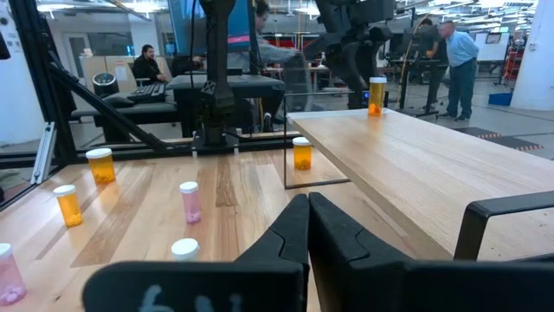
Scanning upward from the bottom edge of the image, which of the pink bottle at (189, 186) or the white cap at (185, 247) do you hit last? the pink bottle
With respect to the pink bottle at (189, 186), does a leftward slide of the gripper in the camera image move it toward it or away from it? toward it
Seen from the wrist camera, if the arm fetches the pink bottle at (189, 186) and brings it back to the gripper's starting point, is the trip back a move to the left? no
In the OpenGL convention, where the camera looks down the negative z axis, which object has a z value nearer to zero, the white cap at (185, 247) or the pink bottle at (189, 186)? the white cap
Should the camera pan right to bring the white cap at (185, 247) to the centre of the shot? no
